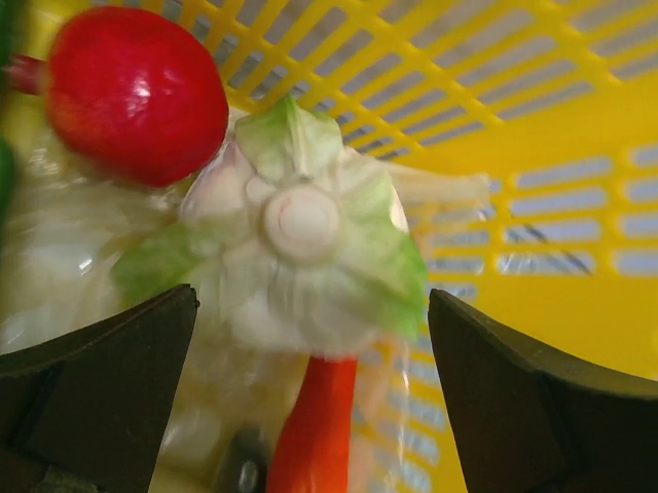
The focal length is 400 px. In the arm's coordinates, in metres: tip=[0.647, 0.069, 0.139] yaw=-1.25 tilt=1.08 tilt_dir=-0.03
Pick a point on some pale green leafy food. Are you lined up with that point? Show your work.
Pale green leafy food: at (291, 249)
Going straight down, the gripper lands at: (283, 295)
Offset right in the picture ≈ 0.000 m
Offset up in the picture ≈ 0.019 m
Picture right, in the arm's axes = (cos(yaw), sin(yaw)) = (cos(-1.25), sin(-1.25)) = (0.315, -0.949)
Picture up, in the arm's axes = (-sin(yaw), cos(yaw)) = (0.949, 0.315)
Move = offset right · picture right + offset up · picture up = 0.000 · (0.315, -0.949) + 0.019 · (0.949, 0.315) = (0.018, 0.006) m
Goal = tip + move = (0.647, 0.069) + (0.018, 0.006) = (0.665, 0.075) m
Distance to move = √(0.018² + 0.006²) = 0.019 m
Lined up (within 0.02 m)? 0.019 < 0.02, so yes
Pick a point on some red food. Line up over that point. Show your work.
Red food: at (312, 456)
Going straight down, the gripper lands at: (283, 295)
Offset right in the picture ≈ 0.023 m
Offset up in the picture ≈ -0.075 m
Picture right, in the arm's axes = (cos(yaw), sin(yaw)) = (cos(-1.25), sin(-1.25)) = (0.315, -0.949)
Picture up, in the arm's axes = (-sin(yaw), cos(yaw)) = (0.949, 0.315)
Move = offset right · picture right + offset up · picture up = 0.023 · (0.315, -0.949) + (-0.075) · (0.949, 0.315) = (-0.064, -0.045) m
Goal = tip + move = (0.647, 0.069) + (-0.064, -0.045) = (0.583, 0.024) m
Distance to move = √((-0.064)² + (-0.045)²) = 0.078 m
Lined up to begin with (within 0.02 m)? 0.078 ≥ 0.02, so no
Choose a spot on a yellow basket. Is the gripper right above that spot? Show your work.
Yellow basket: at (531, 92)
Going straight down, the gripper lands at: (283, 295)
Offset right in the picture ≈ 0.089 m
Offset up in the picture ≈ 0.090 m
Picture right, in the arm's axes = (cos(yaw), sin(yaw)) = (cos(-1.25), sin(-1.25)) = (0.315, -0.949)
Picture up, in the arm's axes = (-sin(yaw), cos(yaw)) = (0.949, 0.315)
Move = offset right · picture right + offset up · picture up = 0.089 · (0.315, -0.949) + 0.090 · (0.949, 0.315) = (0.113, -0.056) m
Goal = tip + move = (0.647, 0.069) + (0.113, -0.056) = (0.760, 0.013) m
Distance to move = √(0.113² + (-0.056)²) = 0.126 m
Lined up (within 0.02 m)? 0.126 ≥ 0.02, so no
